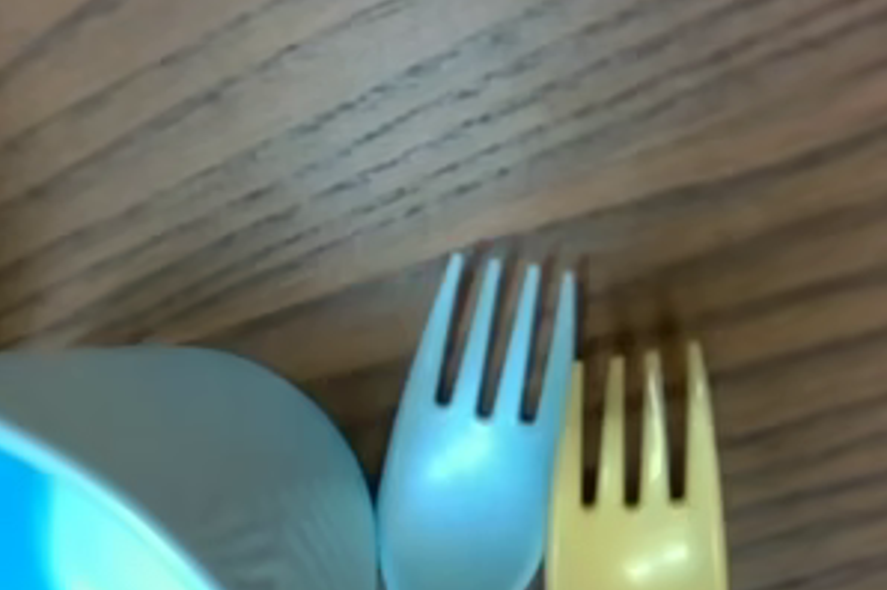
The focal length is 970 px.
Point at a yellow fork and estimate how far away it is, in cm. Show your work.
Pixel: (638, 555)
Endpoints: (544, 569), (726, 558)
Apparent size = √((726 − 544)² + (569 − 558)²) = 182 px
Physical size ≈ 2.5 cm
Depth = focal length × physical size / apparent size = 970 × 2.5 / 182 = 13.3 cm
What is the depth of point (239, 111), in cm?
14.4
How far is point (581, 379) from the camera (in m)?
0.141
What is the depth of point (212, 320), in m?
0.150
